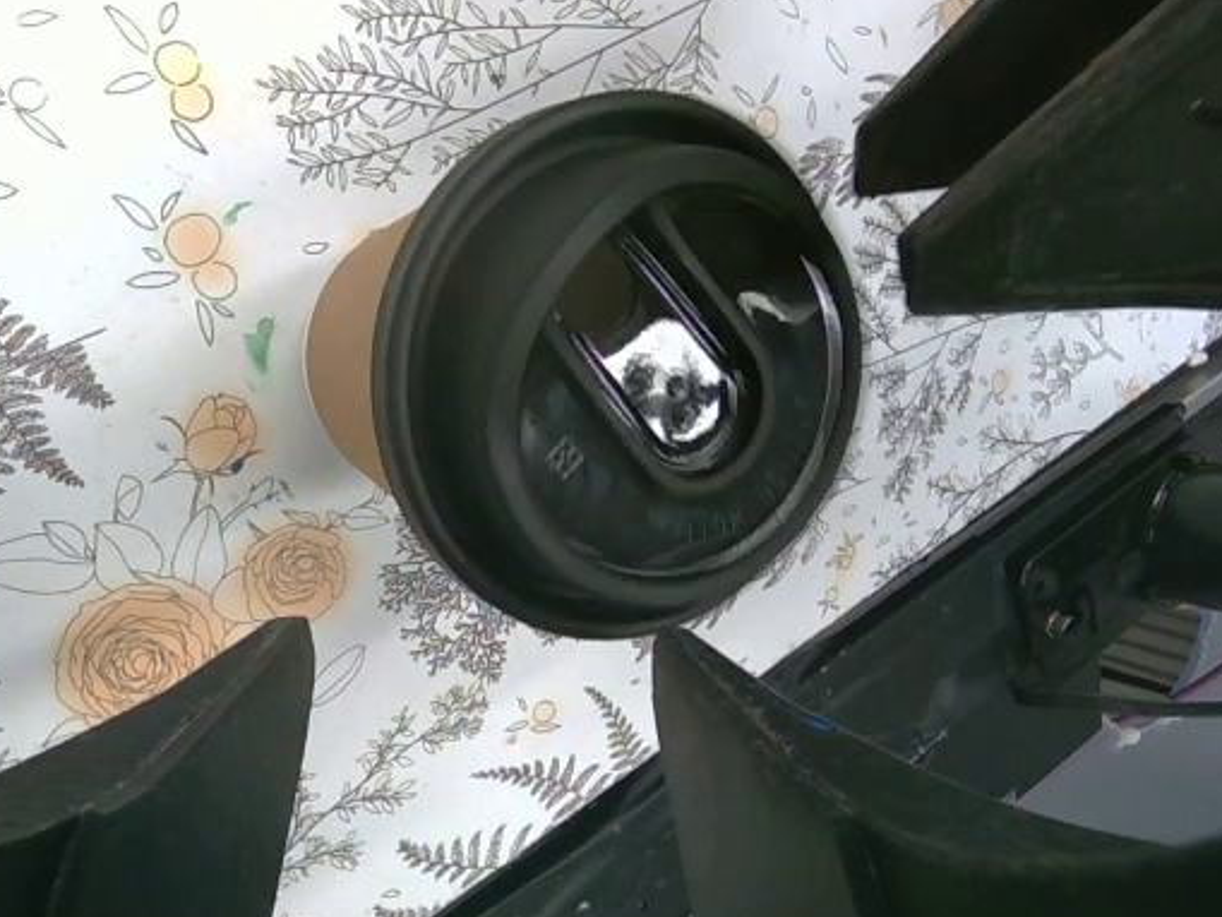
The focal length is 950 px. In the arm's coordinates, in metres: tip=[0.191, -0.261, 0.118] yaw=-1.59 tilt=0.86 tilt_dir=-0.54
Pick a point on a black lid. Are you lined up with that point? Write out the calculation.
Black lid: pixel (615, 349)
Where the gripper would land if lowered vertically: (283, 546)
Offset right in the image ≈ 0.017 m
Offset up in the image ≈ 0.046 m
Image right, in the arm's axes = (cos(yaw), sin(yaw)) = (cos(-1.59), sin(-1.59)) = (-0.019, -1.000)
Image up, in the arm's axes = (-sin(yaw), cos(yaw)) = (1.000, -0.019)
Move = offset right × image right + offset up × image up = 0.017 × (-0.019, -1.000) + 0.046 × (1.000, -0.019) = (0.046, -0.018) m
Goal = tip + move = (0.191, -0.261) + (0.046, -0.018) = (0.237, -0.279) m
Length of the move = √(0.046² + (-0.018)²) = 0.049 m
Lined up (within 0.02 m)? 0.049 ≥ 0.02, so no
